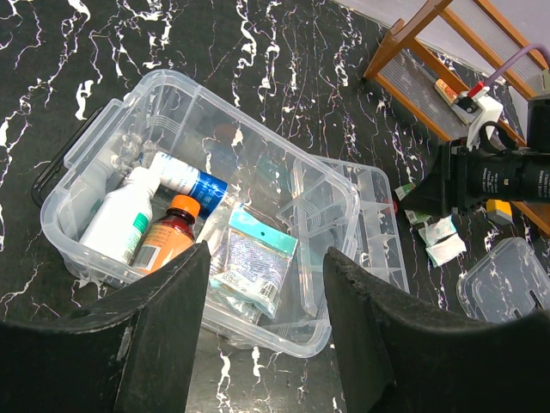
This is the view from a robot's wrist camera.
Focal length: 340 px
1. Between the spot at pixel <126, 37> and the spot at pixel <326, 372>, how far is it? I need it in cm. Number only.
45.9
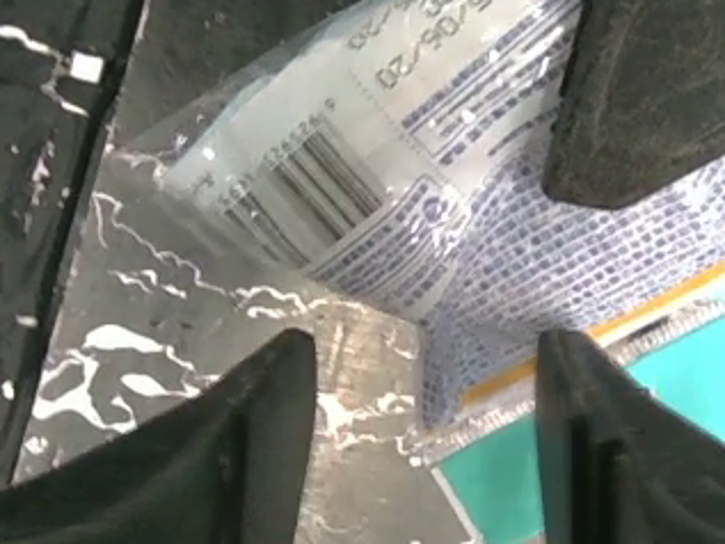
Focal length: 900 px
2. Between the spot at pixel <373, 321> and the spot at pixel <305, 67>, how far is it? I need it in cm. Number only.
24.3
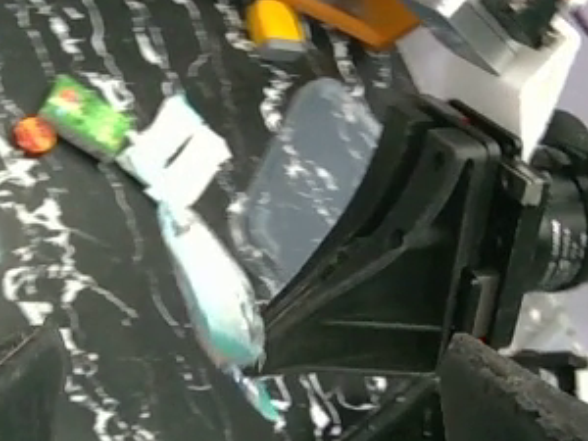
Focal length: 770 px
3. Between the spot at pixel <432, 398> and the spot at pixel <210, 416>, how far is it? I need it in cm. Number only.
22.6
